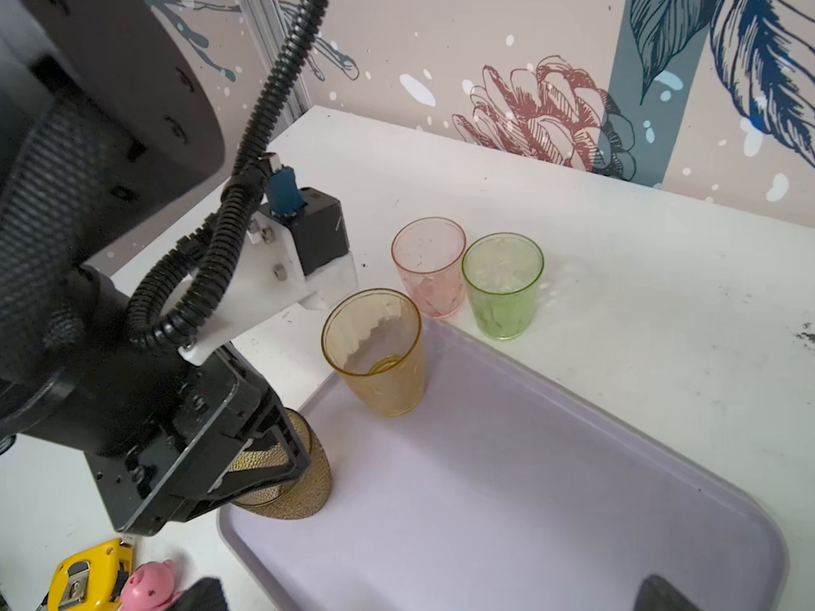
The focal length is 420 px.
Suppose the amber smooth tumbler at x=380, y=327 gets carried past the pink toy to its far side. Would it go right or left across the image?
left
To push the pink dimpled plastic tumbler at x=430, y=243 closer to the pink toy, which way in the camera image should the gripper shove it, left or right?
left
